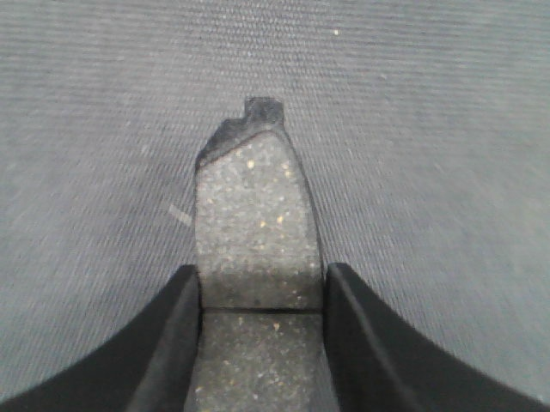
**Which direction along the image's vertical axis must the gripper shift to point at the conveyor seen at x=430, y=129?**
up

**Does the conveyor seen at x=430, y=129 lie left or right of the jaws?**
right

**How much distance separates the camera from the conveyor seen at x=430, y=129, in inches? Just the number.**
6.6

